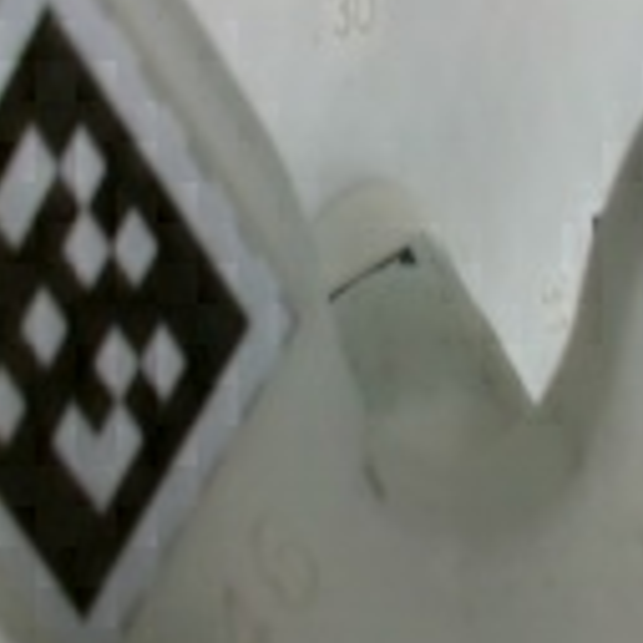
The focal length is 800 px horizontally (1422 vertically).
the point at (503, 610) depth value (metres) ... 0.07
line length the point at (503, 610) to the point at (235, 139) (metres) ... 0.03
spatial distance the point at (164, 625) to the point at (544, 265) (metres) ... 0.13
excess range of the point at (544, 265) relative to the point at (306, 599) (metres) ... 0.11
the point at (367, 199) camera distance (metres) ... 0.18
